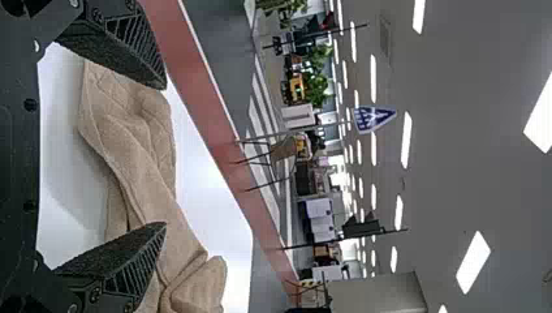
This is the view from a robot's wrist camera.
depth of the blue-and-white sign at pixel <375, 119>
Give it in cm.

Around 330.3 cm.

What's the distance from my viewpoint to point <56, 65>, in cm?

That's 30.7 cm.

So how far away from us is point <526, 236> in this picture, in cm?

I'd estimate 260.2 cm.

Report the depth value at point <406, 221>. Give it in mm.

Somewhere near 6121 mm.

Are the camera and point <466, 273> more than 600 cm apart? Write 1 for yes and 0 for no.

0

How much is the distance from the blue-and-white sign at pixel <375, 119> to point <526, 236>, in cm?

Around 180.1 cm, point to point.

